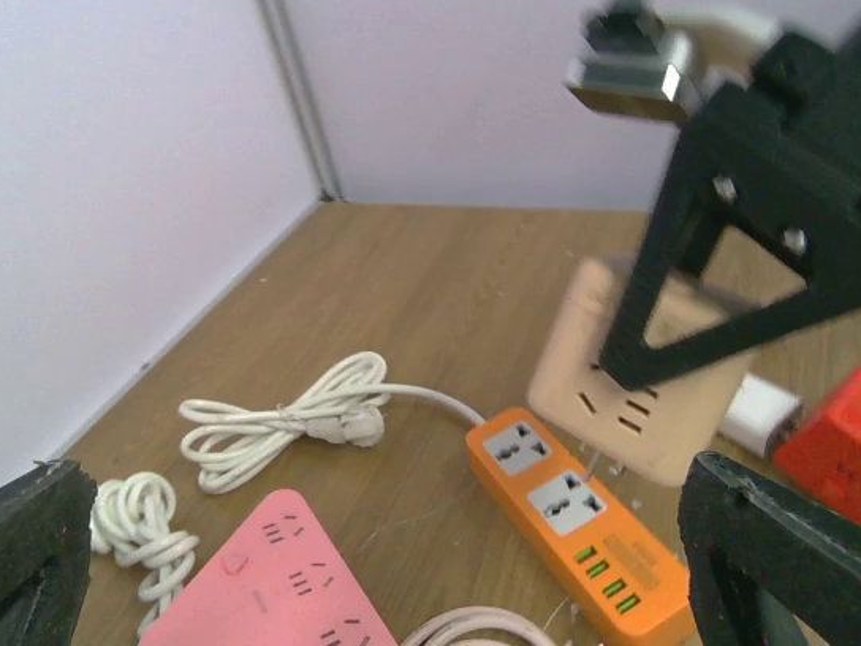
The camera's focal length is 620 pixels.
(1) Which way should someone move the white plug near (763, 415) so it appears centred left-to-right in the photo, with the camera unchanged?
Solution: Left.
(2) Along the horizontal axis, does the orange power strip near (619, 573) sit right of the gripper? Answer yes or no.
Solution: Yes.
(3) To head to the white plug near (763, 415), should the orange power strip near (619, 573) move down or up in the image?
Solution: Up.
